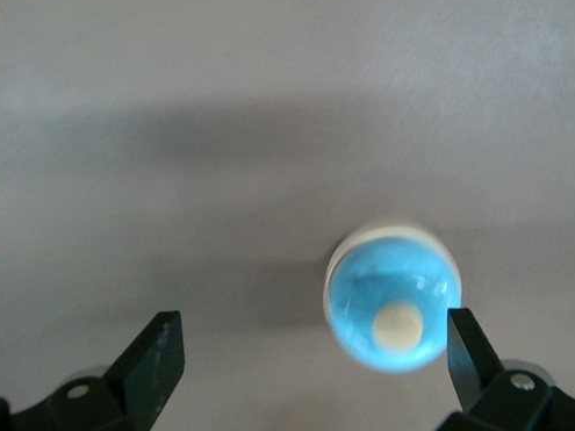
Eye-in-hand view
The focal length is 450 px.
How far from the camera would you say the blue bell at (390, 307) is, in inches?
7.1 inches from the camera.
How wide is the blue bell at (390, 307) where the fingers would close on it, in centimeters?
Approximately 6.0 centimeters.
